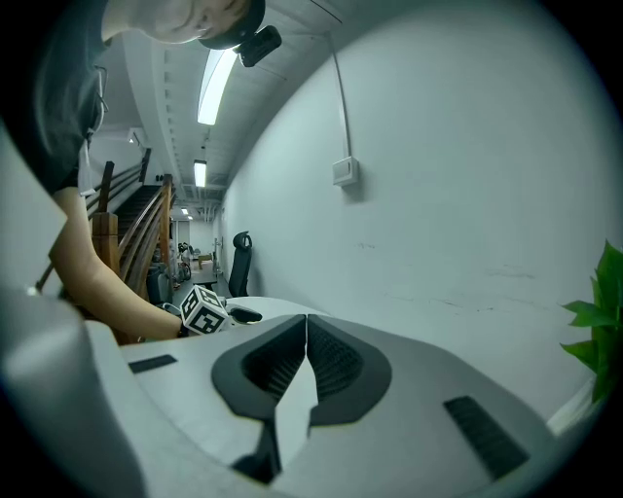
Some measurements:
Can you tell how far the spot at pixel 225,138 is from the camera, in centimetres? 169.6 cm
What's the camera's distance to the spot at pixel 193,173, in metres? 2.596 m
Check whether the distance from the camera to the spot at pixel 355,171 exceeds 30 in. No
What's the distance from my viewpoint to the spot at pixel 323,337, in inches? 3.4 in
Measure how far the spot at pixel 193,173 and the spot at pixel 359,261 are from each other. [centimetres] 389.4 cm
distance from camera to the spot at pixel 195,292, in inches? 9.7 in
